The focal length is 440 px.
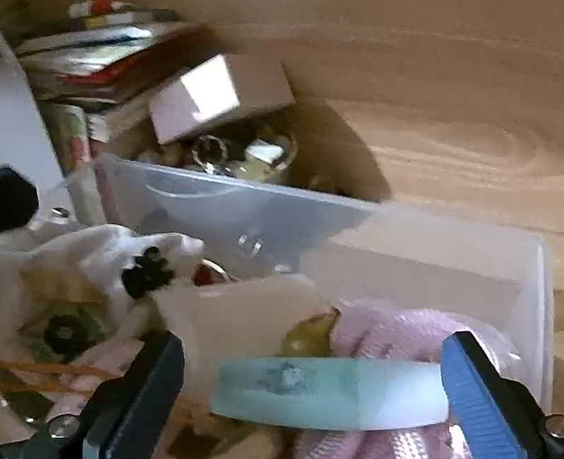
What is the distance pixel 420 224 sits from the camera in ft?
0.601

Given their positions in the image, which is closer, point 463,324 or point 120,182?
point 463,324

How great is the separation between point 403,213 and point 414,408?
0.300ft

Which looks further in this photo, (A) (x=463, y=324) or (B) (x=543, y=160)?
(B) (x=543, y=160)

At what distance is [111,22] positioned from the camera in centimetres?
27.6

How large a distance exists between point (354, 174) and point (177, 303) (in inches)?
7.89

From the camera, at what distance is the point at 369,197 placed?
326 mm

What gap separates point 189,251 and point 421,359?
120mm

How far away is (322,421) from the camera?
11.8cm

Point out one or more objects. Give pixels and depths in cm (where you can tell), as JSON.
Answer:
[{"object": "white cloth bag", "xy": [69, 267], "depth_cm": 17.8}, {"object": "clear plastic bin", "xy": [531, 276]}, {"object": "mint-and-white tube", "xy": [328, 392], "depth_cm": 12.2}]

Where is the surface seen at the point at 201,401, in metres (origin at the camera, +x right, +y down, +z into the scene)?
(-0.030, 0.061, 0.147)

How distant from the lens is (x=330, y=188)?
13.21 inches

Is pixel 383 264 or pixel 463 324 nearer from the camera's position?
pixel 463 324

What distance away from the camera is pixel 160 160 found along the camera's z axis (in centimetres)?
28.4

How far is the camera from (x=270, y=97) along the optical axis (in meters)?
0.278

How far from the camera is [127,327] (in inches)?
6.61

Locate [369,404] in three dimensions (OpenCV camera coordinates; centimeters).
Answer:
(2.5, 5.1, 11.9)

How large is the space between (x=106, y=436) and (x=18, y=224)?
0.271ft
